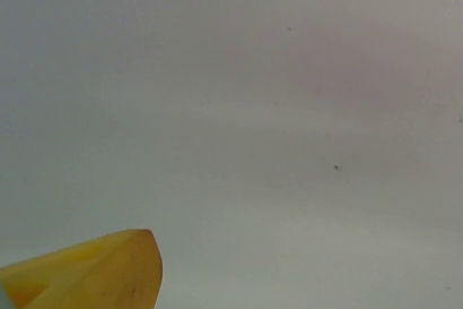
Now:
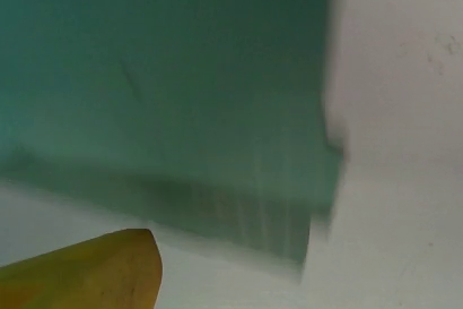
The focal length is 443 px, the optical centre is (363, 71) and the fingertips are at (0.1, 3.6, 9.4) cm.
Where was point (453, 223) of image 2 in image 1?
out of view
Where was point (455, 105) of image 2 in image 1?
out of view
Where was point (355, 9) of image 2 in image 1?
[395, 72]
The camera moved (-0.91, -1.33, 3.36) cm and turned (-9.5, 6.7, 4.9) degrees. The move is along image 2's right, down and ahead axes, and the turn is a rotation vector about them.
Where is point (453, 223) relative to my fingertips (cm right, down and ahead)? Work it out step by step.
Same point in image 1: out of view, so can't triangulate
Depth by eye ~ 22.0 cm
Right of the camera = (x - centre x) * depth / focal length = (453 - 363) * 22.0 / 443 = 4.5 cm
Down from the camera = (y - centre y) * depth / focal length = (223 - 71) * 22.0 / 443 = 7.5 cm
From the fingertips = (right, down, depth) - fingertips = (4.5, 7.5, 22.0) - (0.1, 3.6, 9.4) = (4.4, 3.9, 12.6) cm
Would the fingertips close on that exact spot? no
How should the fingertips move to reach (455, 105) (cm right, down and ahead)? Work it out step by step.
Same point in image 1: out of view, so can't triangulate
Depth by eye ~ 24.3 cm
Right of the camera = (x - centre x) * depth / focal length = (455 - 363) * 24.3 / 443 = 5.0 cm
Down from the camera = (y - centre y) * depth / focal length = (105 - 71) * 24.3 / 443 = 1.9 cm
From the fingertips = (right, down, depth) - fingertips = (5.0, 1.9, 24.3) - (0.1, 3.6, 9.4) = (4.9, -1.7, 14.9) cm
Would the fingertips close on that exact spot? no
